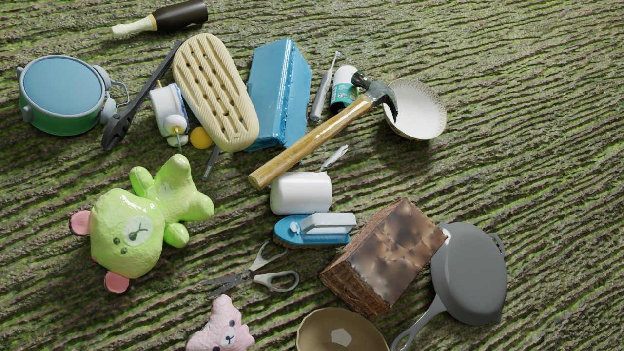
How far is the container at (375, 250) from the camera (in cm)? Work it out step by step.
Edges: (424, 214), (345, 303)
Real size across the view ≈ 20.5 cm
Size in pixels = √((424 - 345)² + (303 - 214)²) = 119 px
Focal length ≈ 450 px
Distance from the camera = focal length · real size / size in pixels = 450 · 20.5 / 119 = 77.5 cm
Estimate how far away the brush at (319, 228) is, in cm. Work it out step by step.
Edges: (273, 228), (355, 226)
Real size across the view ≈ 13.9 cm
Size in pixels = √((355 - 273)² + (228 - 226)²) = 82 px
Distance from the camera = focal length · real size / size in pixels = 450 · 13.9 / 82 = 76.3 cm
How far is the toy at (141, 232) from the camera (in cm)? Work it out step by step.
Edges: (90, 257), (192, 179)
Real size across the view ≈ 19.8 cm
Size in pixels = √((192 - 90)² + (257 - 179)²) = 128 px
Distance from the camera = focal length · real size / size in pixels = 450 · 19.8 / 128 = 69.6 cm
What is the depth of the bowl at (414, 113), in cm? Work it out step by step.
Edges: (383, 109), (446, 110)
Real size across the view ≈ 13.3 cm
Size in pixels = √((446 - 383)² + (110 - 109)²) = 63 px
Distance from the camera = focal length · real size / size in pixels = 450 · 13.3 / 63 = 95.0 cm
